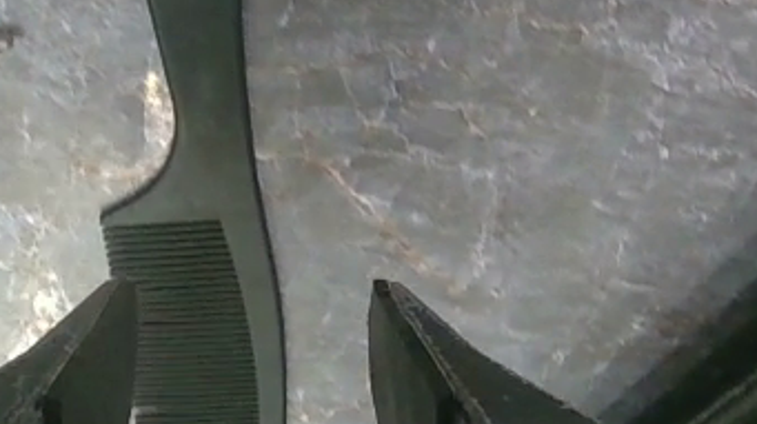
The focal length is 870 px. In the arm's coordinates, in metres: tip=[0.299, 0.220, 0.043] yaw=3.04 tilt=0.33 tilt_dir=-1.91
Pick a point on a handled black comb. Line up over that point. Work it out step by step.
Handled black comb: at (187, 234)
Where the gripper would land: (242, 208)
Offset right in the picture ≈ -0.011 m
Offset up in the picture ≈ -0.006 m
Picture right, in the arm's axes = (cos(yaw), sin(yaw)) = (cos(3.04), sin(3.04)) = (-0.995, 0.101)
Picture up, in the arm's axes = (-sin(yaw), cos(yaw)) = (-0.101, -0.995)
Move = offset right × picture right + offset up × picture up = -0.011 × (-0.995, 0.101) + (-0.006) × (-0.101, -0.995) = (0.012, 0.005) m
New position = tip + move = (0.299, 0.220) + (0.012, 0.005) = (0.311, 0.225) m
Distance to move = √(0.012² + 0.005²) = 0.013 m
Already lined up (within 0.02 m)? 0.013 < 0.02, so yes
